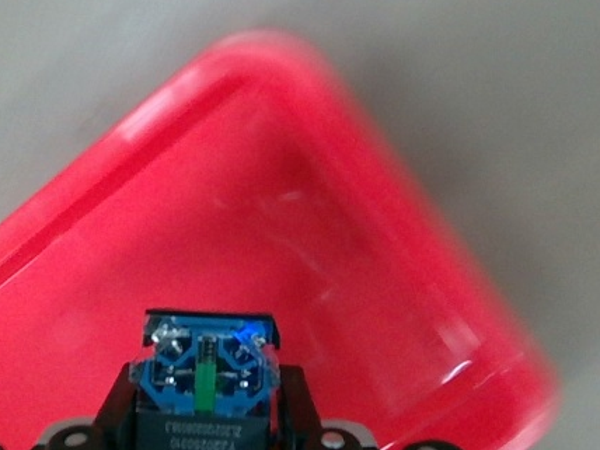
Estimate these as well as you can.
The depth of the push-button switch at (210, 400) is 13.0 cm.
The surface at (522, 84) appears at a camera distance of 26.8 cm.
The Euclidean distance from the surface at (199, 21) to the surface at (303, 443) measures 19.0 cm.
Of the surface at (121, 428) and the surface at (446, 18), the one in front from the camera's view is the surface at (121, 428).
Between the surface at (121, 428) and the push-button switch at (210, 400), the distance is 2.2 cm.
